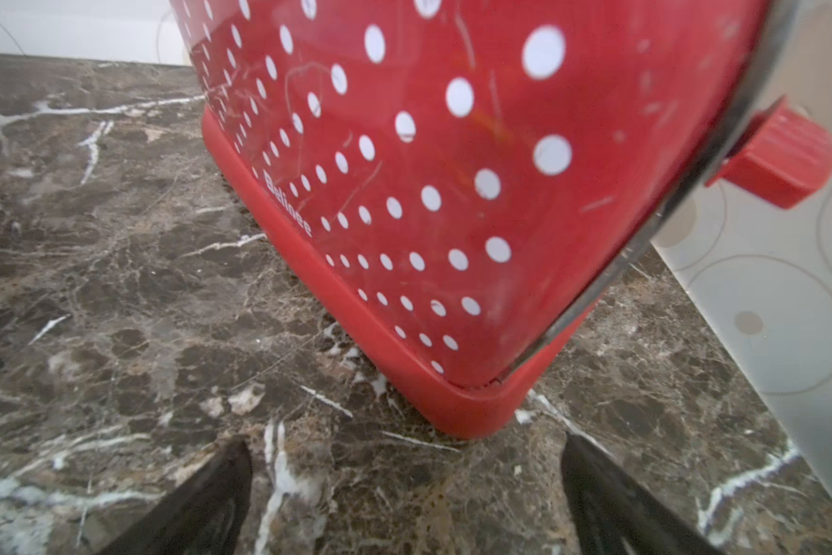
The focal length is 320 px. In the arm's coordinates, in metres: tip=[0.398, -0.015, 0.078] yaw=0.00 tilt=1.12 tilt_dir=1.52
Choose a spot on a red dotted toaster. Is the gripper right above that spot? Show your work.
Red dotted toaster: pixel (459, 149)
Where the gripper would land: (389, 482)
Error right in the image ≈ 0.002 m
Error up in the image ≈ 0.044 m
Image right, in the arm's axes = (cos(yaw), sin(yaw)) = (cos(0.00), sin(0.00)) = (1.000, 0.000)
Image up, in the arm's axes = (-sin(yaw), cos(yaw)) = (0.000, 1.000)
Move = error right * image right + error up * image up = 0.002 * (1.000, 0.000) + 0.044 * (0.000, 1.000) = (0.002, 0.044) m
New position = tip + move = (0.398, -0.015) + (0.002, 0.044) = (0.400, 0.029) m
Distance to move = sqrt(0.002^2 + 0.044^2) = 0.044 m
Lined up (within 0.02 m)? 0.044 >= 0.02, so no
